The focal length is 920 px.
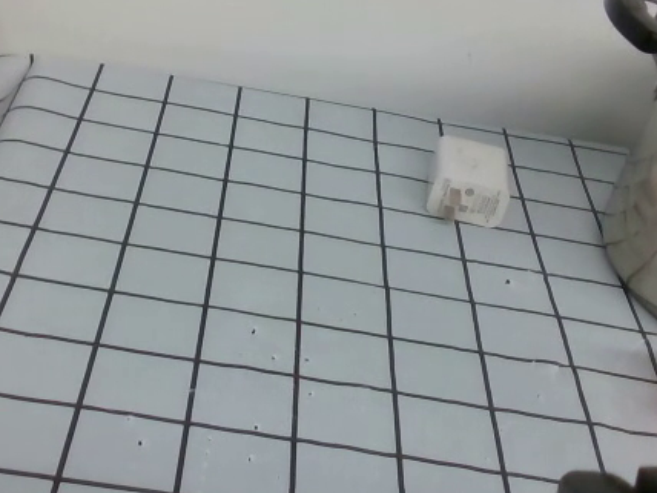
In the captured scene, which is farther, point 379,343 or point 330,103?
point 330,103

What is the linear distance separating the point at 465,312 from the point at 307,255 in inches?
3.58

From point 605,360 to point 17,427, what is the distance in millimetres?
299

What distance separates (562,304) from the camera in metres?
0.529

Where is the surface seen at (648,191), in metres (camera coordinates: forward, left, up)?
(0.524, -0.173, 0.029)

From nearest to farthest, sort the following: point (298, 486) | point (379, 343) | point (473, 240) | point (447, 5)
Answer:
point (298, 486)
point (379, 343)
point (473, 240)
point (447, 5)

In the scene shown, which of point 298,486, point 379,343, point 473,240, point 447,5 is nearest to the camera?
point 298,486

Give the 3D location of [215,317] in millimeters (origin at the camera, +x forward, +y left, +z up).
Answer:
(453, 56, -35)

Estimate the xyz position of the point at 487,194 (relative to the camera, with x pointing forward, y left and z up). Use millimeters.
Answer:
(568, -95, 31)

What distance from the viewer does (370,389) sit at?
0.435 m

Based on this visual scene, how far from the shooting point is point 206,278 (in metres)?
0.476

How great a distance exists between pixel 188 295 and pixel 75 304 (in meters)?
0.056

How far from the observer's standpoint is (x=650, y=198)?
523mm

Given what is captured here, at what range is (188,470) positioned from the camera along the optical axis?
1.214 ft

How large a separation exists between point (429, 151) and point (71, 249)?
27.3cm

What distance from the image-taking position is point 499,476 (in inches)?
16.07

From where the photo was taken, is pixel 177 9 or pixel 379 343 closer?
pixel 379 343

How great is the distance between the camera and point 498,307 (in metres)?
0.513

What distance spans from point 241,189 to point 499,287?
16.0cm

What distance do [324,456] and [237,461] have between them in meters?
0.039

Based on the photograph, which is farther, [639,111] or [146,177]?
[639,111]

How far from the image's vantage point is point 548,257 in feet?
1.861

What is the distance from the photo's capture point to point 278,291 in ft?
1.578
